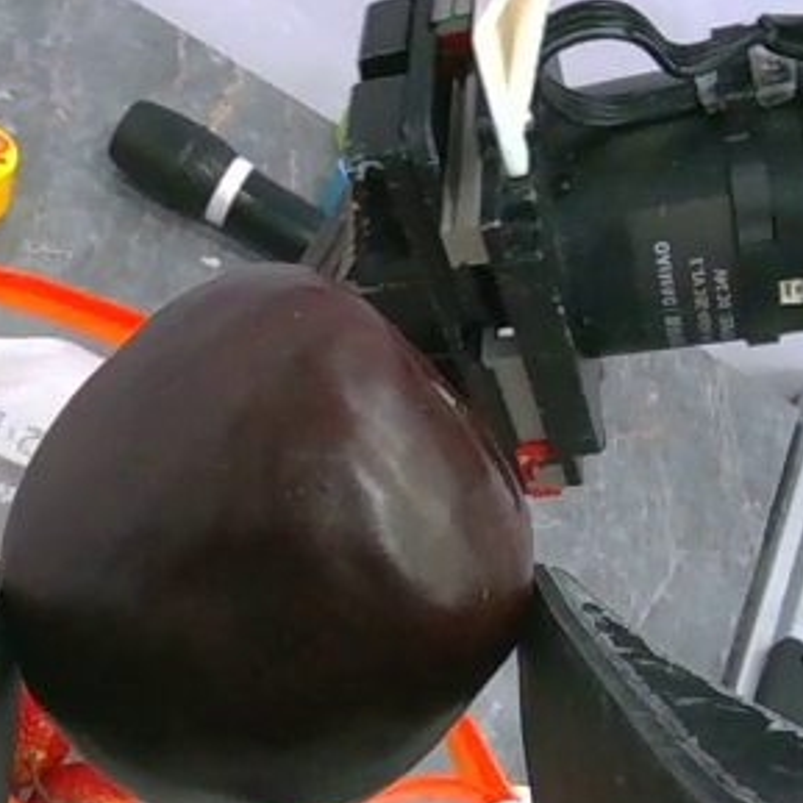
The dark purple fruit is approximately 5.7 centimetres in width.
The range from the camera to the dark purple fruit is 12.0 centimetres.
